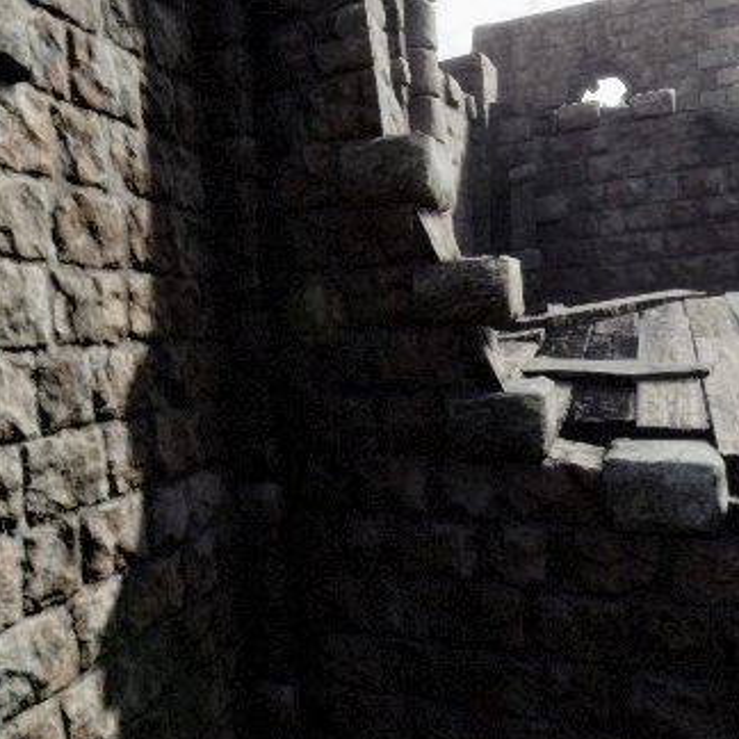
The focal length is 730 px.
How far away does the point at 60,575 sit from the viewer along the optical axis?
3.82 meters

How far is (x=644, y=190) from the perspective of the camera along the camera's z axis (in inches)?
534

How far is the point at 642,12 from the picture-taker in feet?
60.8

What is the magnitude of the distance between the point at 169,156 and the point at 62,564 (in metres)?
2.88

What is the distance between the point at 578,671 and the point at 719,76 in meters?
16.9

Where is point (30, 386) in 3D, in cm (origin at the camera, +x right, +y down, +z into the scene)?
(-182, 9, 369)

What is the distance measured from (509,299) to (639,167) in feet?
31.3

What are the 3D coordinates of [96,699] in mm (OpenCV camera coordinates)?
(-1611, 1946, 4039)

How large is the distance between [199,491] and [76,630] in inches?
57.6

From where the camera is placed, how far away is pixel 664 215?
13.5m

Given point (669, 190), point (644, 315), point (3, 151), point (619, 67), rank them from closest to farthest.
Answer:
point (3, 151) < point (644, 315) < point (669, 190) < point (619, 67)

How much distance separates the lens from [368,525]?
5.67m

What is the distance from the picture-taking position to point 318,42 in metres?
5.60

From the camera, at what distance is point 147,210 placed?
15.6 feet

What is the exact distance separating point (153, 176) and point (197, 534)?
2.53 meters

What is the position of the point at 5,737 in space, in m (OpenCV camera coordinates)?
(-1.84, 1.87, 3.40)

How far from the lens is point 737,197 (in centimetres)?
1310

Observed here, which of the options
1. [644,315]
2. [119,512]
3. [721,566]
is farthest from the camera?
[644,315]

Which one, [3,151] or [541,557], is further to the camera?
[541,557]

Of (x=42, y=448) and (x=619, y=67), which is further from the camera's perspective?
(x=619, y=67)

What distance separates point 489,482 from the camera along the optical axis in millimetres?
5332

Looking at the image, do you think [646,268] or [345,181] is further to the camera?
[646,268]

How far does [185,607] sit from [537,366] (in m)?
4.24
